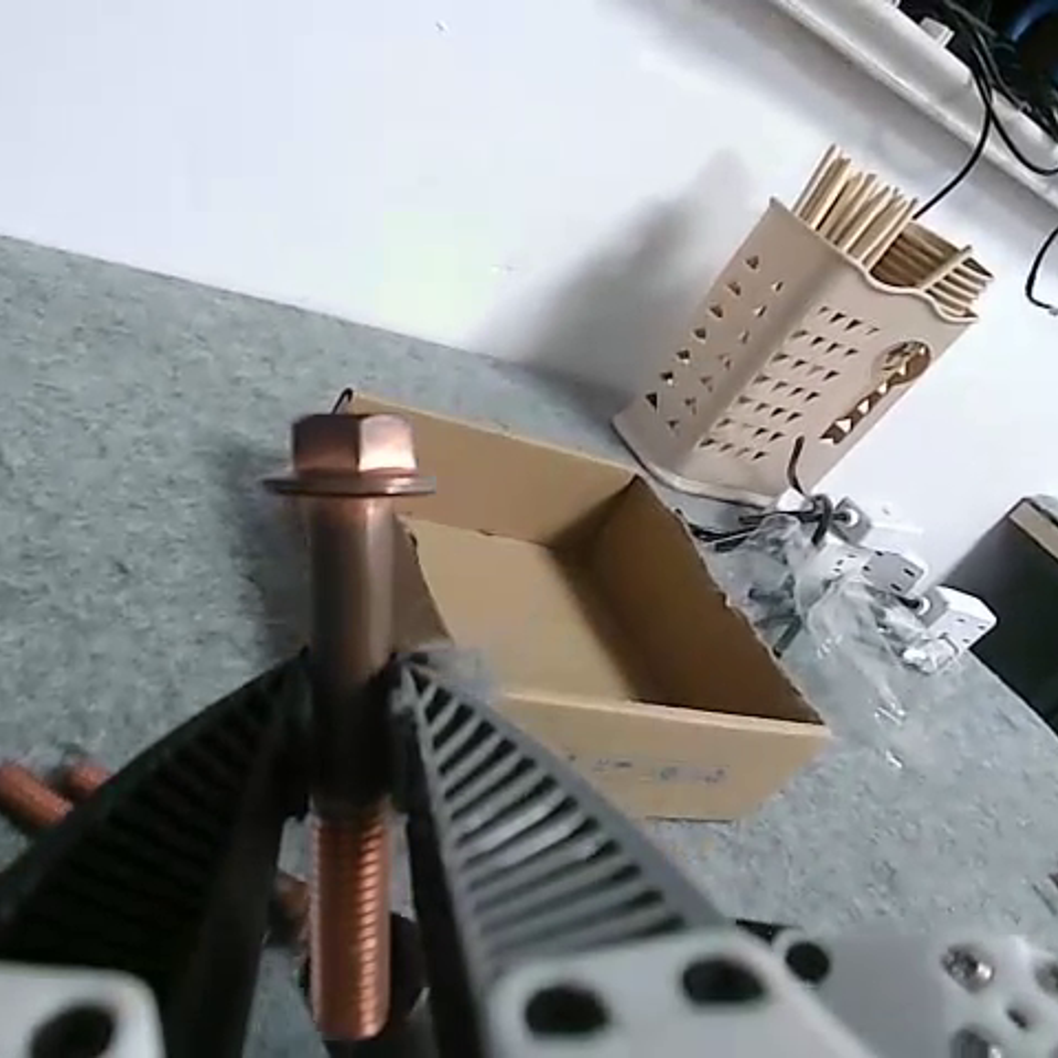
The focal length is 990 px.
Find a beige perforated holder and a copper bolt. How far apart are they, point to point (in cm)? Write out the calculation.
Beige perforated holder: at (794, 344), depth ~ 54.2 cm
Copper bolt: at (351, 704), depth ~ 11.4 cm
Gap in the image plane ~ 25.7 cm
Depth gap = 54.2 - 11.4 = 42.8 cm
Straight-line distance = sqrt(gap in the image plane**2 + depth gap**2) = sqrt(25.7**2 + 42.8**2) = 49.9 cm
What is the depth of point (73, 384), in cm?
37.3
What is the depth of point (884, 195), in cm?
55.9
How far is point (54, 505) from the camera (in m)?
0.316
